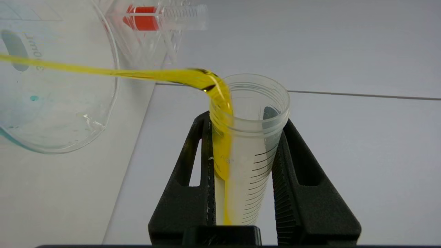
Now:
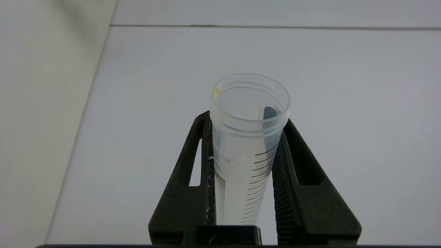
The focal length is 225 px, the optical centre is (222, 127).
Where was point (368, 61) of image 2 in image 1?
[397, 128]
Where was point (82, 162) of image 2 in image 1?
[123, 218]
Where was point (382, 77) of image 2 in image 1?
[413, 144]
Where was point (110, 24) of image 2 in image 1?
[156, 83]
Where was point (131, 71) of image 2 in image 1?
[174, 128]
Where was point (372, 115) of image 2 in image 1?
[410, 181]
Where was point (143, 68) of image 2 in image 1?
[187, 126]
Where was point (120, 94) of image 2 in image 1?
[164, 150]
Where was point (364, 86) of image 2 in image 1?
[397, 152]
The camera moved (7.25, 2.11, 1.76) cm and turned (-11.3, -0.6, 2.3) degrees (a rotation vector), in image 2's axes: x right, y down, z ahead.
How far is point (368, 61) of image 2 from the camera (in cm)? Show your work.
In image 1: (397, 128)
Lens distortion: small
With the camera's turn undone = (397, 128) rotated by (11.3, 0.6, -2.3) degrees = (404, 76)
Shift in x = 404 − 368 = 36 px
Pixels from centre = 404 − 222 = 182 px
Depth = (focal length × move right − pixels from centre × move ahead) ÷ shift = (225 × 7.25 − 182 × 1.76) ÷ 36 = (1631.25 − 320.32) ÷ 36 = 1310.93 ÷ 36 = 36.4 cm
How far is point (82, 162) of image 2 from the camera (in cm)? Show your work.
In image 1: (123, 218)
Lens distortion: small
With the camera's turn undone = (123, 218) rotated by (11.3, 0.6, -2.3) degrees = (134, 173)
Shift in x = 134 − 82 = 52 px
Pixels from centre = 134 − 222 = -88 px
Depth = (focal length × move right − pixels from centre × move ahead) ÷ shift = (225 × 7.25 − (-88) × 1.76) ÷ 52 = (1631.25 − (-154.88)) ÷ 52 = 1786.13 ÷ 52 = 34.3 cm
